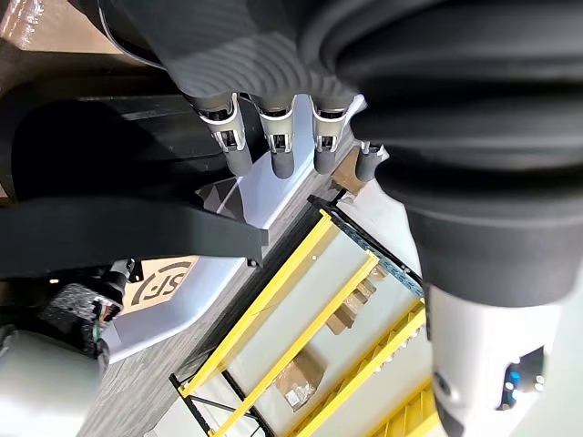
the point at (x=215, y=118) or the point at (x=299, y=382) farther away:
the point at (x=299, y=382)
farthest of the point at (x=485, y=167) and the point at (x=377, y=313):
the point at (x=377, y=313)
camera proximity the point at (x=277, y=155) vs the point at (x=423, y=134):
the point at (x=423, y=134)
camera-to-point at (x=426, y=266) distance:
6.8cm
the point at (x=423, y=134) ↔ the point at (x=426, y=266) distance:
3.1cm
